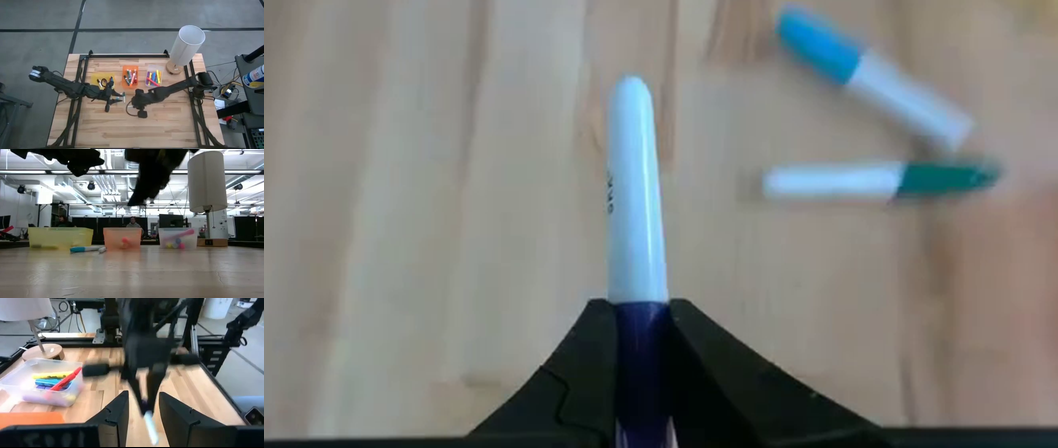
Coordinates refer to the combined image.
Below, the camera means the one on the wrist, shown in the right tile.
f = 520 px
<question>What's the camera's distance to the purple cap at pixel [641, 371], in inches? A rough figure will do. Digits only.</question>
<answer>4</answer>
<question>In the real world, how long is the blue-capped marker at pixel [872, 79], in inches? A rough figure will do. Digits only.</question>
<answer>4</answer>
<question>Give the depth of the blue-capped marker at pixel [872, 79] relative to the camera. (Unit: inches) A rough figure will do. Digits only.</question>
<answer>8</answer>
<question>Straight-line distance, the green-capped marker at pixel [884, 180] to the blue-capped marker at pixel [872, 79], in inches? A rough figure will do. Digits only.</question>
<answer>2</answer>
